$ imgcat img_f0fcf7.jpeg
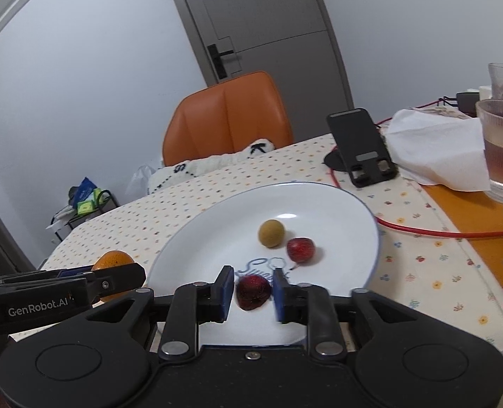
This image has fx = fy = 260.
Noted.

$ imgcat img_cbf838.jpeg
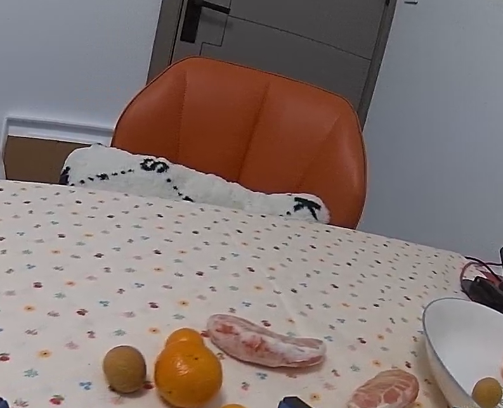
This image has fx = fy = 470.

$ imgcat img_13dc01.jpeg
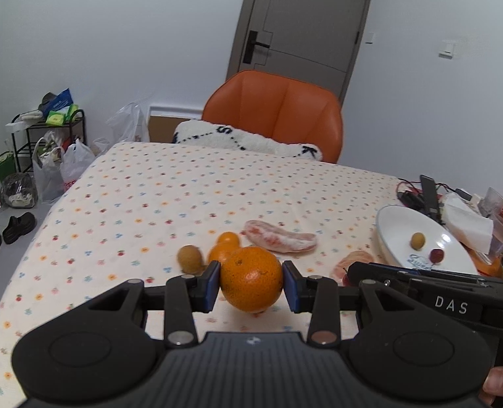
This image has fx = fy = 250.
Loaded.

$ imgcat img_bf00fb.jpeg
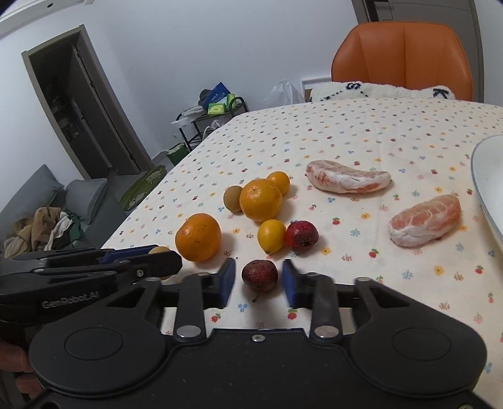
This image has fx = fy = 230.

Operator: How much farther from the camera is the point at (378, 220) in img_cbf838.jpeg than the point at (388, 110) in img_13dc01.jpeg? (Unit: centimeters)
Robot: 55.3 cm
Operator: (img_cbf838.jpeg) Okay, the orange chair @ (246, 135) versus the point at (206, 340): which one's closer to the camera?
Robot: The point at (206, 340)
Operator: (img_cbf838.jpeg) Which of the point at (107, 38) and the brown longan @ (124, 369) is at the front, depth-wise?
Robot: The brown longan @ (124, 369)
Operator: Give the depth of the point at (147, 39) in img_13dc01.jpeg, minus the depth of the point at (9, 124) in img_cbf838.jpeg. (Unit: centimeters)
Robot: -34.1 cm
